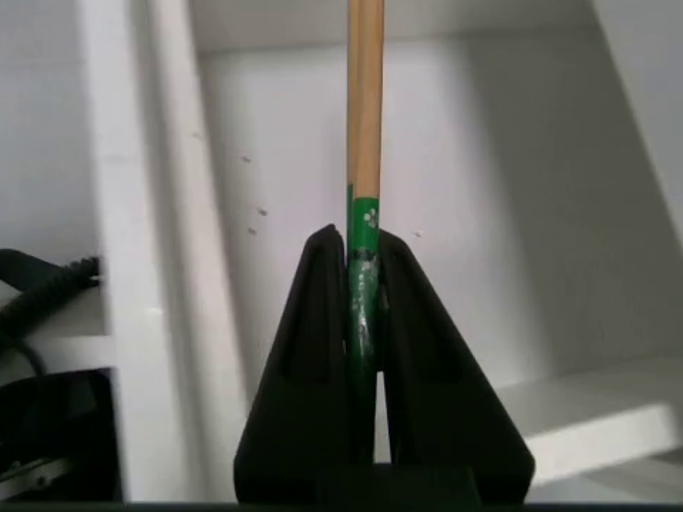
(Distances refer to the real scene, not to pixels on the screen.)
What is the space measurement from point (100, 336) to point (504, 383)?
34.4 centimetres

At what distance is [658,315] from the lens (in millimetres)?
347

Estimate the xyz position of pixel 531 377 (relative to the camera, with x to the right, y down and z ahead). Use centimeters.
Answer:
(13.0, 8.4, 32.2)

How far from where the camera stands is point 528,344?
0.328m

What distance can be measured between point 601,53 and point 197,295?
391mm

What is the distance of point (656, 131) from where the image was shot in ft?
0.557

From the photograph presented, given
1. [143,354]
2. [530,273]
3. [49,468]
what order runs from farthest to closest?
1. [49,468]
2. [530,273]
3. [143,354]

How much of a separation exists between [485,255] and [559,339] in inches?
3.08

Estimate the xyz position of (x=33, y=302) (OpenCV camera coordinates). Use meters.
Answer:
(-0.281, 0.042, 0.405)

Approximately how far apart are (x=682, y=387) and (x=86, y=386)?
0.452 metres

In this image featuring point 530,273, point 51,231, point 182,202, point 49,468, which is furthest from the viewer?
point 51,231

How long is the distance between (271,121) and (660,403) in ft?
0.937

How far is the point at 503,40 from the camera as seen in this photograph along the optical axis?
380 mm

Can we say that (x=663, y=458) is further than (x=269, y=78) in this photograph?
No

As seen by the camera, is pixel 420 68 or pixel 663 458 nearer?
pixel 663 458

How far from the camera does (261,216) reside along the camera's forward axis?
1.078ft

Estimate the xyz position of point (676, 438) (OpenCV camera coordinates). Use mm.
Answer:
(133, 73, 188)

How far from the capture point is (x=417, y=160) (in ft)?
1.141

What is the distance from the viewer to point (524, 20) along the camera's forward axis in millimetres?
380

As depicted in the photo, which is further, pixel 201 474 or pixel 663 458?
pixel 663 458

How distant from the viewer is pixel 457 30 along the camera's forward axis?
37.2 cm

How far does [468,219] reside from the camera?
13.52 inches

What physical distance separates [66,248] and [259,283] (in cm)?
48.3
